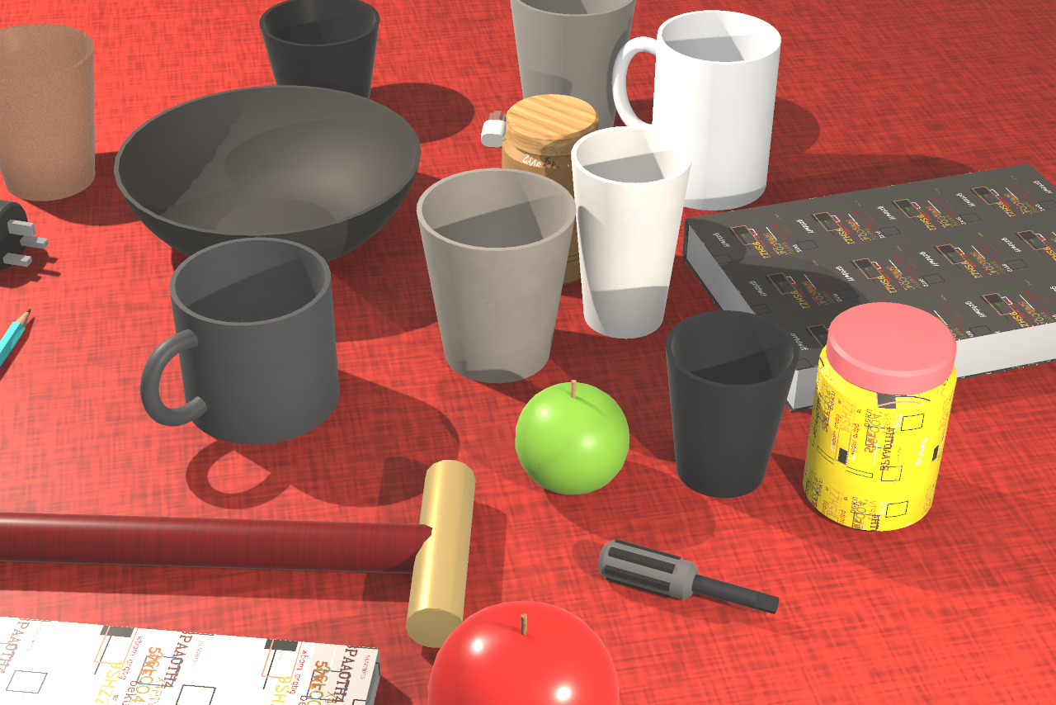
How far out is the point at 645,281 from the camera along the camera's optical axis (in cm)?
99.2

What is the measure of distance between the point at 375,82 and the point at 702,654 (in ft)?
2.075

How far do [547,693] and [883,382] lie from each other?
0.243m

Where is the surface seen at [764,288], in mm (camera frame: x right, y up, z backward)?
(142, 38, -1009)

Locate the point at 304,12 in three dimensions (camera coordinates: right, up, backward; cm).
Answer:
(-16.5, 25.1, -123.8)

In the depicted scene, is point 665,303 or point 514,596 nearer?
point 514,596

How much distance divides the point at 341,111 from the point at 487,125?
0.387 ft

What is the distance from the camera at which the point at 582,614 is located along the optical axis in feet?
2.719

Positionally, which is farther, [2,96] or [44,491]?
[2,96]

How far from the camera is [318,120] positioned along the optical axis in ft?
3.795

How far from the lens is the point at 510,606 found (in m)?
0.730

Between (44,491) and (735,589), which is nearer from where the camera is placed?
(735,589)

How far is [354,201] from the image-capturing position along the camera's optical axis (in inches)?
44.51

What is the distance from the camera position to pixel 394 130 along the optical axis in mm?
1123

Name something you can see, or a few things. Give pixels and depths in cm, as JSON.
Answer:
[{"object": "screwdriver", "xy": [671, 576], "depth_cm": 82.7}, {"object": "jar", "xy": [879, 416], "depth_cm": 82.8}]

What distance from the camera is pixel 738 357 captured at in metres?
0.909

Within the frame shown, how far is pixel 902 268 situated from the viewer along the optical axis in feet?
3.372

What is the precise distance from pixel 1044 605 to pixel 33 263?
2.146 feet
